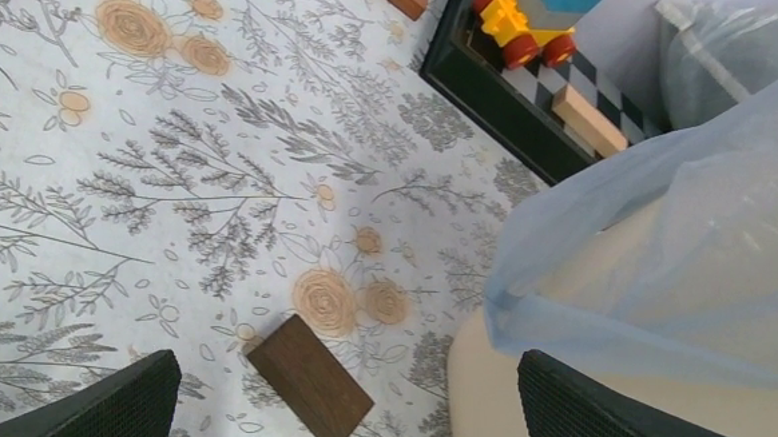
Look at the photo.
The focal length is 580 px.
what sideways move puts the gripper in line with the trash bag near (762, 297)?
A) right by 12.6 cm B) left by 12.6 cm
A)
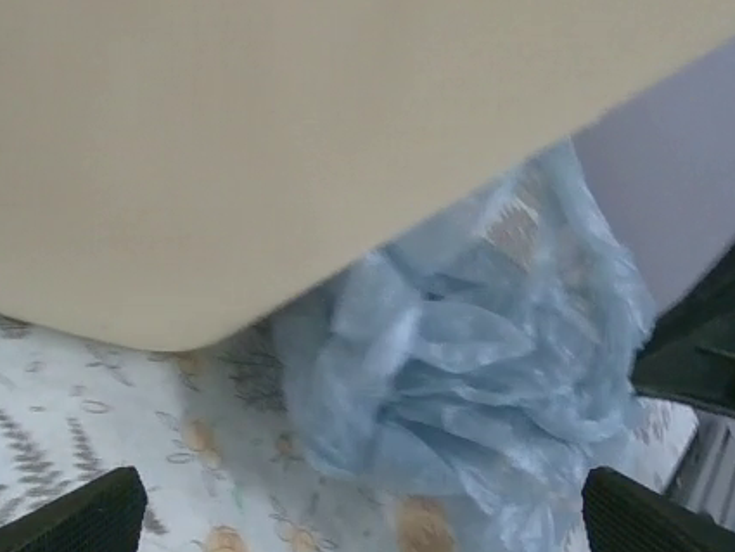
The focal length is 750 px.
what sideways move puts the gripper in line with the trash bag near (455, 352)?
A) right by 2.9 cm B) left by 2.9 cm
A)
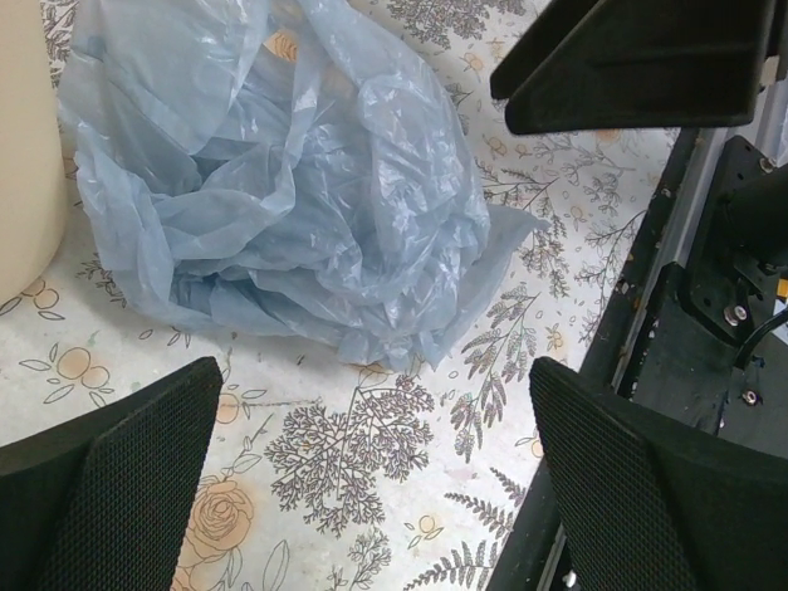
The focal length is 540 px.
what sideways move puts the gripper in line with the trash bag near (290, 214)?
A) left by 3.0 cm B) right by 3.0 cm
A)
